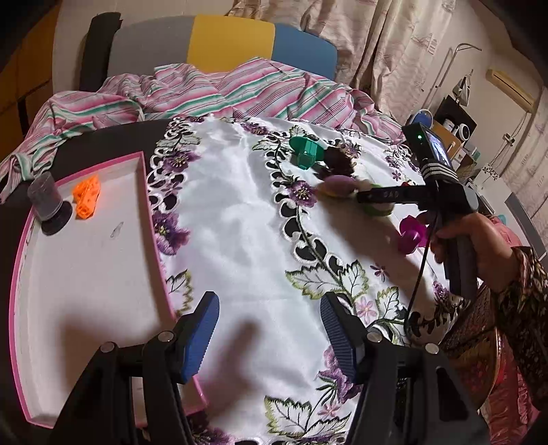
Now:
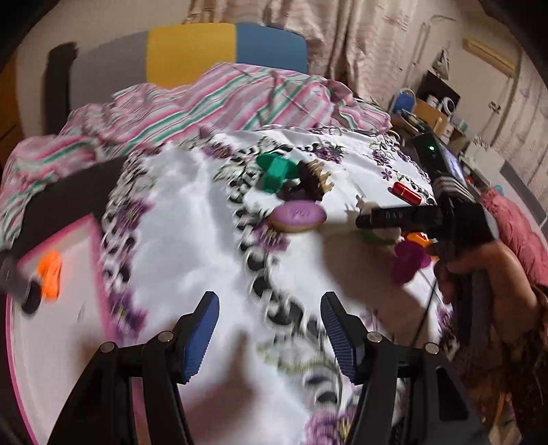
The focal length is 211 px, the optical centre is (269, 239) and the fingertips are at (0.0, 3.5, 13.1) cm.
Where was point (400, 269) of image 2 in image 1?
[403, 241]
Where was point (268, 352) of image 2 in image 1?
[295, 279]
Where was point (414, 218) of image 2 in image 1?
[407, 196]
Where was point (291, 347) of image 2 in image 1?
[316, 276]
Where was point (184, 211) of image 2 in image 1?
[227, 165]
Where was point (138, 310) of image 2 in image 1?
[181, 230]
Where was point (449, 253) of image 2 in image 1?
[437, 223]
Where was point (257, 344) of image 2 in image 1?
[286, 271]
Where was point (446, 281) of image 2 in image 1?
[436, 244]
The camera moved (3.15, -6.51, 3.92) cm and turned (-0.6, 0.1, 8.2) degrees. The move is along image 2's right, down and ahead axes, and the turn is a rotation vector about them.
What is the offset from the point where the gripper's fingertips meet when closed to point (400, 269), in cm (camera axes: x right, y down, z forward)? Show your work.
Same point in image 1: (403, 241)
Lens distortion: too large to triangulate
Depth by eye ~ 22.3 cm
Right of the camera ~ 16.2 cm
Down from the camera ~ 3.8 cm
From the fingertips = (right, down, depth) - fingertips = (16.2, 3.8, 22.3) - (0.0, 3.5, 13.1) = (16.2, 0.3, 9.2) cm
Between the fingers? no
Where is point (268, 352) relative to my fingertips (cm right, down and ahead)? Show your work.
Same point in image 1: (295, 279)
Lens distortion: too large to triangulate
Depth by eye ~ 16.3 cm
Right of the camera ~ -0.1 cm
Down from the camera ~ 9.7 cm
From the fingertips = (right, down, depth) - fingertips = (-0.1, 9.7, 16.3) - (0.0, 3.5, 13.1) = (-0.1, 6.2, 3.2) cm
Between the fingers? no
